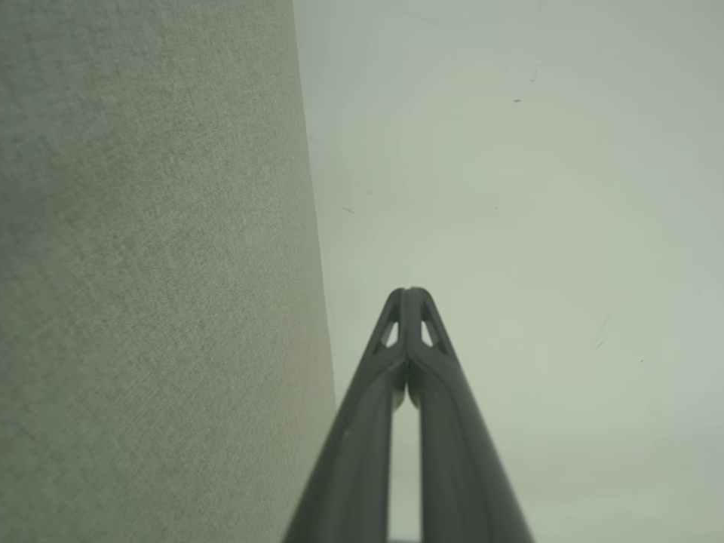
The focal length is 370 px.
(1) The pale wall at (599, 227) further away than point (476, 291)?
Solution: Nope.
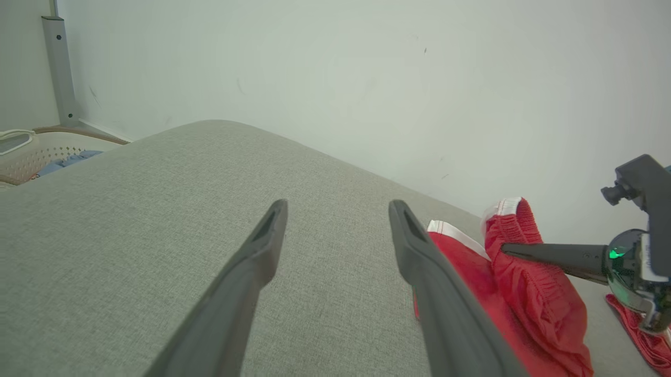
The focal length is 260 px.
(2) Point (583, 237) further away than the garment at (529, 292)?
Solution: Yep.
